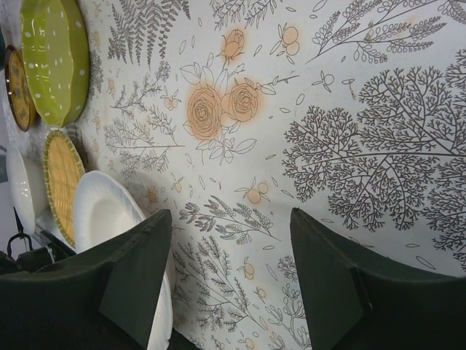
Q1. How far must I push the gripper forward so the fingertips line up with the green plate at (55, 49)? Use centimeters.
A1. Looks like 29.4 cm.

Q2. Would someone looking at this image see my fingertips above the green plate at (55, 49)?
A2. No.

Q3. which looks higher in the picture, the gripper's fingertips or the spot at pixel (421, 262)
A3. In the picture, the gripper's fingertips appear higher than the spot at pixel (421, 262).

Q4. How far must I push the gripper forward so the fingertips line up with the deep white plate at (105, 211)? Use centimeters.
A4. Looks like 10.0 cm.

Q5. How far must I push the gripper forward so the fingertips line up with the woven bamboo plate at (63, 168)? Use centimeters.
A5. Looks like 21.3 cm.

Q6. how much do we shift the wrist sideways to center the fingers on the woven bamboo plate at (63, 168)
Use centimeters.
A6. It's 26.3 cm left.

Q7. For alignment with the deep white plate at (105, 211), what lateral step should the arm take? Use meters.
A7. Approximately 0.146 m left.

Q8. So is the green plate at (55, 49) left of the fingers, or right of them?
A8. Hmm, left.

